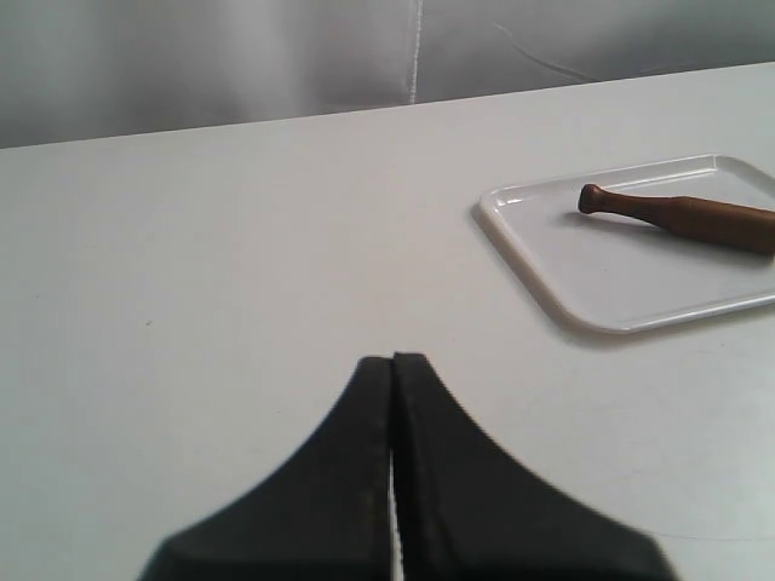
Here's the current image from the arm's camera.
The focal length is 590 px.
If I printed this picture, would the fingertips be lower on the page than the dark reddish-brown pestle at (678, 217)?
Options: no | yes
yes
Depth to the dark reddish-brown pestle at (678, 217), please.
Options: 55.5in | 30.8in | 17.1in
17.1in
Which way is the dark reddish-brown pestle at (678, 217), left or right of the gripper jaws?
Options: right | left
right
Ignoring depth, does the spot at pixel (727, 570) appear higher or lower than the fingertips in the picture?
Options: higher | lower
lower
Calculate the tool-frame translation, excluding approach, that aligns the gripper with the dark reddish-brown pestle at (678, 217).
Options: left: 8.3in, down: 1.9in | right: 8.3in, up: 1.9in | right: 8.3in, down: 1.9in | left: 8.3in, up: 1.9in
right: 8.3in, down: 1.9in
